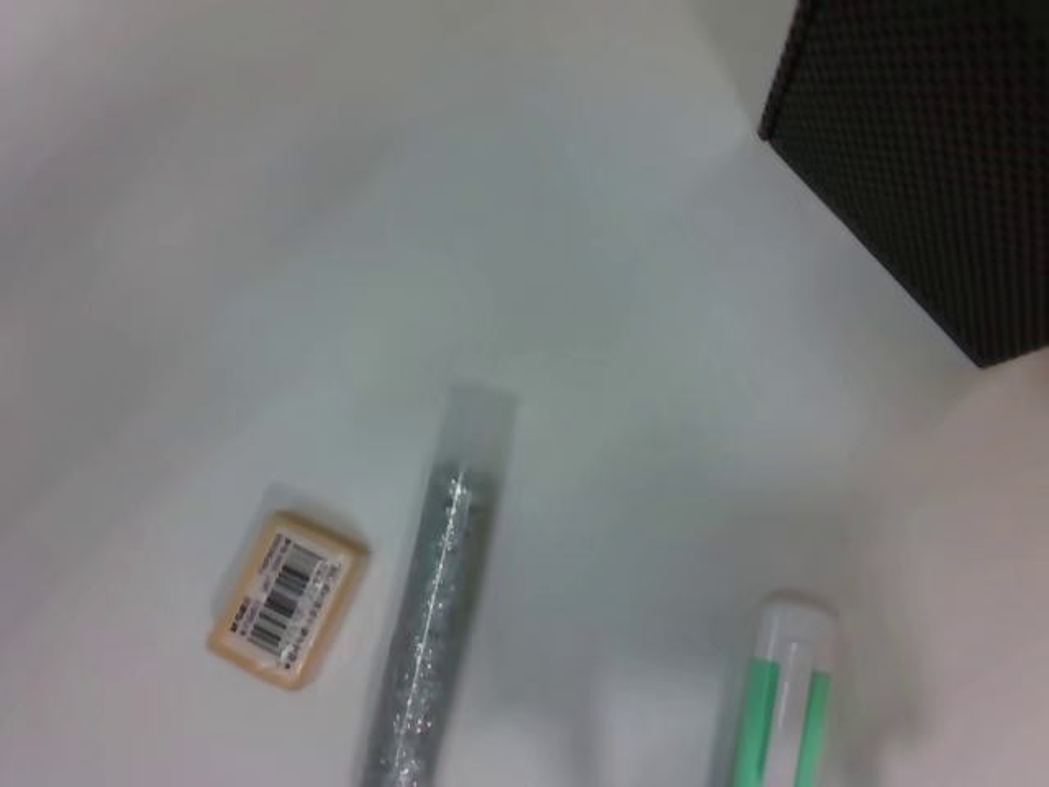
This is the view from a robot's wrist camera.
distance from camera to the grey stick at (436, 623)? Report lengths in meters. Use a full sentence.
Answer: The grey stick at (436, 623) sits 0.209 meters from the camera.
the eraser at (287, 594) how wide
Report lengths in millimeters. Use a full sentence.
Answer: The width across the eraser at (287, 594) works out to 24 millimeters.
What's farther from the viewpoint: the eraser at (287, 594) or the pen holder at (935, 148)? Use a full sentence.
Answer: Of the pair the eraser at (287, 594) and the pen holder at (935, 148), the one farther out is the eraser.
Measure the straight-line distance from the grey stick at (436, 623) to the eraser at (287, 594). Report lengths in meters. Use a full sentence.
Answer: Measured in 3D, the distance from the grey stick at (436, 623) to the eraser at (287, 594) is 0.033 meters.
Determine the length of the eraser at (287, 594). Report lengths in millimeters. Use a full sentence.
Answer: A ruler laid along the eraser at (287, 594) would read about 34 millimeters.
